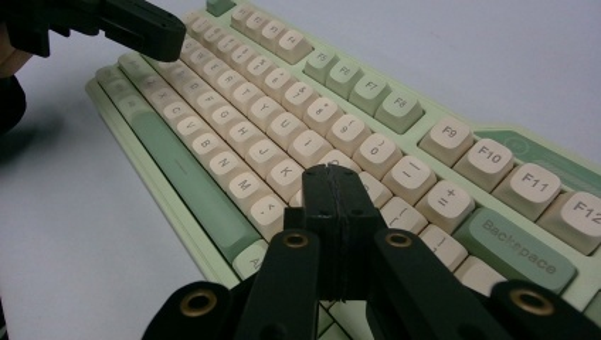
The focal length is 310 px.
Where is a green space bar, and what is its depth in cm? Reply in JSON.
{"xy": [224, 223], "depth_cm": 14.1}
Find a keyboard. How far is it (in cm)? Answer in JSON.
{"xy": [265, 106], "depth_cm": 17.5}
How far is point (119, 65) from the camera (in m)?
0.230
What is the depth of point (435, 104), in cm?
16.2
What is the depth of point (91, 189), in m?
0.200
